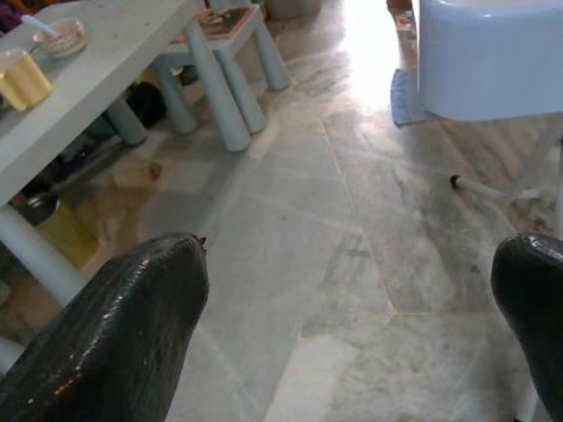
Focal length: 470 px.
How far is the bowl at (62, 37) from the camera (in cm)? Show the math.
Actual size: about 10.0 cm
Edges: (38, 46), (84, 30)
Size in pixels = sqrt((84 - 38)^2 + (46 - 30)^2) = 49 px
Distance from the camera = focal length * actual size / size in pixels = 470 * 10.0 / 49 = 95.9 cm
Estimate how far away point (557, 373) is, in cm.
8.2
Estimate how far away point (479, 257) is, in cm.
98.5
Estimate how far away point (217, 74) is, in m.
1.242
